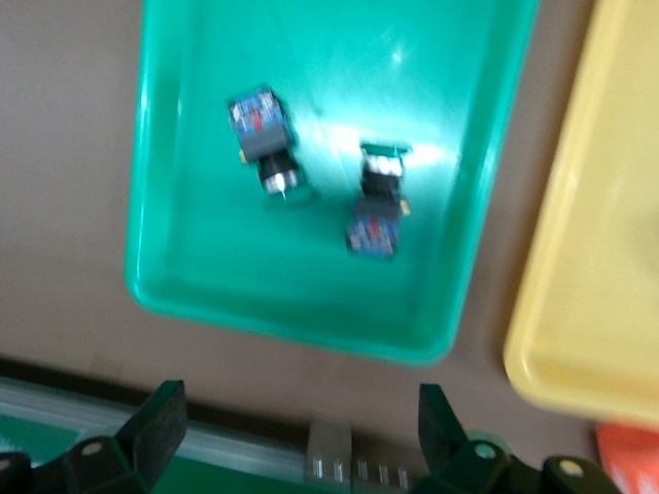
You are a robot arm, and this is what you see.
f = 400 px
How far forward of the tool tip is the shallow green plastic tray located at (419, 72), along the tool axis in centimeters? Round it. Write numbers in words. fourteen centimetres
Please estimate the fingertips' distance from the yellow tray located at (582, 345). Report lengths in centimeters. Round it. Write numbers in words. twenty-five centimetres
which direction should the robot hand go, and how much, to face the shallow green plastic tray located at (419, 72) straight on
Report lengths in centimeters. Round it. Write numbers in words. seven centimetres right, seventeen centimetres up
